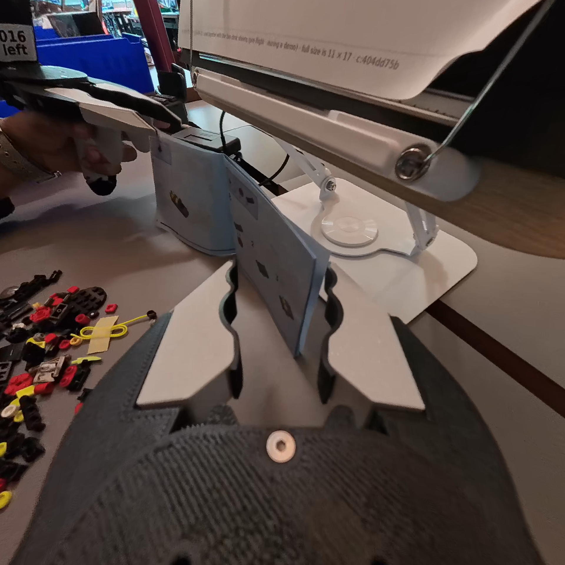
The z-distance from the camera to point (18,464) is 144 millimetres.
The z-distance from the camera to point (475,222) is 83 millimetres.
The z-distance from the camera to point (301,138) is 116 millimetres.
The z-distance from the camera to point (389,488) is 44 millimetres.
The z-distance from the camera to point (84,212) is 327 millimetres.
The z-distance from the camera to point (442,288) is 216 millimetres.
